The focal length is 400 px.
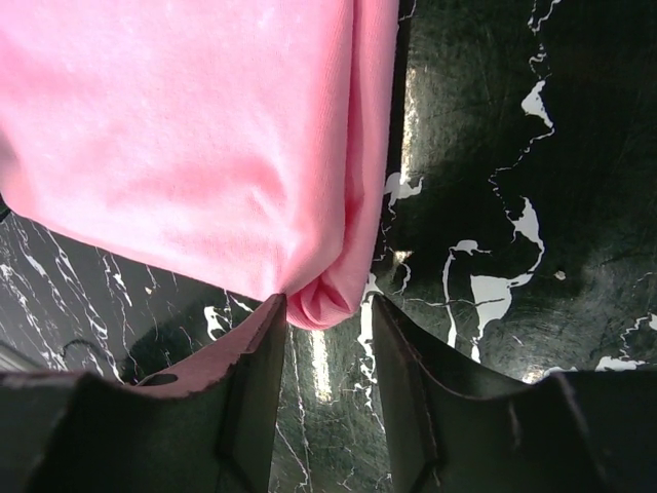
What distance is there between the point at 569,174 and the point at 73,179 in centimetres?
20.5

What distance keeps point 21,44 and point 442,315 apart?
0.681 feet

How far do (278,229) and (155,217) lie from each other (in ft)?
0.211

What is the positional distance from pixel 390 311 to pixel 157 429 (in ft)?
0.275

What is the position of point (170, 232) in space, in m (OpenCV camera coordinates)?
(-0.070, -0.008, 0.172)

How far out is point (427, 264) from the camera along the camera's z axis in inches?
5.61

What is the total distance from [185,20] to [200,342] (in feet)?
0.607

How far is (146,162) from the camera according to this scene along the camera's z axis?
164 mm

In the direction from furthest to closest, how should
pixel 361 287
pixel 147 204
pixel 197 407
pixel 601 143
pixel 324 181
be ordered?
1. pixel 147 204
2. pixel 361 287
3. pixel 324 181
4. pixel 601 143
5. pixel 197 407

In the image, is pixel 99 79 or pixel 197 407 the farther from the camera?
pixel 99 79

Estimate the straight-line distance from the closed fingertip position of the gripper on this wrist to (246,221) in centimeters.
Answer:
4.3

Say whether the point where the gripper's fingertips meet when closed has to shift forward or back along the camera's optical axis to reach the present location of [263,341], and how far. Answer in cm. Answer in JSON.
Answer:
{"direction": "back", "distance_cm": 5.0}

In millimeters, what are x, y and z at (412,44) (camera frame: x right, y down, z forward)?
(22, -58, 112)

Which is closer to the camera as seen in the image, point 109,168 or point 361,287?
point 361,287

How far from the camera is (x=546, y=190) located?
11.2cm

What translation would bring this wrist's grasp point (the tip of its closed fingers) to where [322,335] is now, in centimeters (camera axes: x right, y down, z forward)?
(-0.3, 2.0, 4.1)

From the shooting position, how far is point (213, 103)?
0.139m

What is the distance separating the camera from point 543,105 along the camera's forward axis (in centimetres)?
10.3

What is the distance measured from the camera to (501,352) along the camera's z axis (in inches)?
5.64

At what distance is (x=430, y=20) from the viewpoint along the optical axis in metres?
0.107

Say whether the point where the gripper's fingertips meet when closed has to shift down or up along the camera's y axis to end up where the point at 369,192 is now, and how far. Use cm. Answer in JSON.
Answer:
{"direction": "up", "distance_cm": 3.8}

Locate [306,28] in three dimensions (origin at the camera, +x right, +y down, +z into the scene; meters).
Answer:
(-0.007, -0.062, 0.112)

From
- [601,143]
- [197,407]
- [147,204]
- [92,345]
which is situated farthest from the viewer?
[92,345]

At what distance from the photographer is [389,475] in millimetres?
215

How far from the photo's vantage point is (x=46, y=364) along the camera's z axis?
0.474 metres

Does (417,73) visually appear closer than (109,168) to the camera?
Yes

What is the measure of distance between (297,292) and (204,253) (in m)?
0.046
